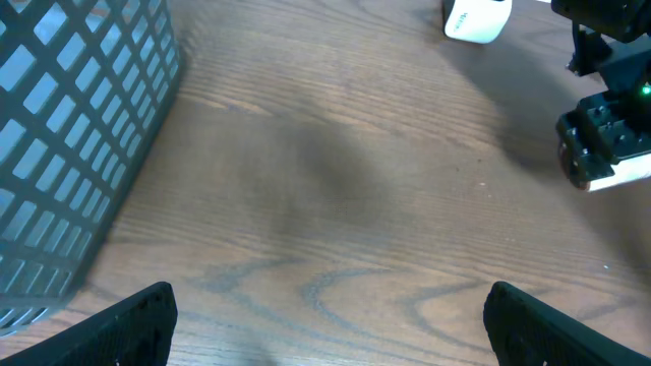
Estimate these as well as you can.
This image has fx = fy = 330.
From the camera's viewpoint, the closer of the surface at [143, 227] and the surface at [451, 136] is the surface at [143, 227].
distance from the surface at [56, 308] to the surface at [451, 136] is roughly 19.1 in
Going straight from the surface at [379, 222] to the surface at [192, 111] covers 10.8 in.
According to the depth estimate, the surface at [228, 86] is 17.5 in from the camera.
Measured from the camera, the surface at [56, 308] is 11.8 in away.
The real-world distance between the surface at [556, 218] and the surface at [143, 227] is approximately 20.1 in.
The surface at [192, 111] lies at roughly 16.6 in from the camera.
